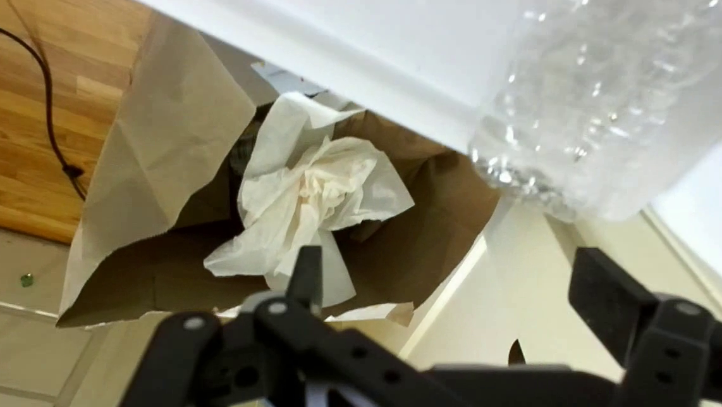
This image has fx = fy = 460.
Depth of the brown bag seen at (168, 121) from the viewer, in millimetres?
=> 392 mm
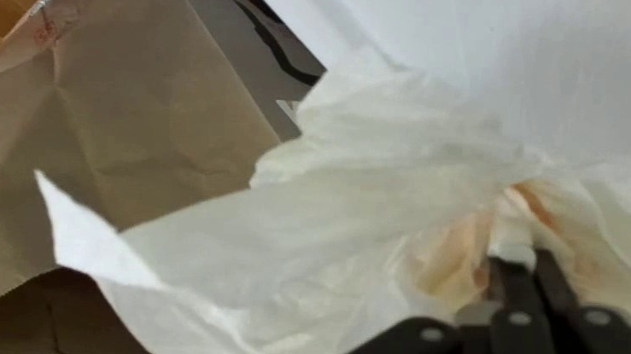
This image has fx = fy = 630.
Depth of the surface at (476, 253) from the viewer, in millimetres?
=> 157 mm
